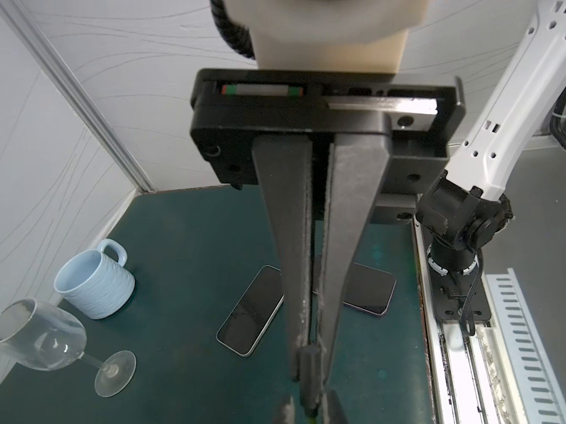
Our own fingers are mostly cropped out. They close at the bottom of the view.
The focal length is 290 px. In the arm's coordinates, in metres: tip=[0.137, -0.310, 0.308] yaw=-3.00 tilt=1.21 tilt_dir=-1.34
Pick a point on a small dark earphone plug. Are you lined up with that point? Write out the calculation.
Small dark earphone plug: at (309, 377)
Spot straight below the gripper: (307, 409)
Gap right in the picture: about 0.003 m
Gap up in the picture: about 0.007 m
Picture right, in the arm's axes = (cos(yaw), sin(yaw)) = (cos(-3.00), sin(-3.00)) = (-0.990, -0.141)
Picture up, in the arm's axes = (-sin(yaw), cos(yaw)) = (0.141, -0.990)
Move = gap right * picture right + gap up * picture up = 0.003 * (-0.990, -0.141) + 0.007 * (0.141, -0.990) = (-0.002, -0.007) m
Goal = tip + move = (0.137, -0.310) + (-0.002, -0.007) = (0.135, -0.317) m
Distance to move = sqrt((-0.002)^2 + (-0.007)^2) = 0.007 m
Lined up (within 0.02 m)? 0.007 < 0.02, so yes
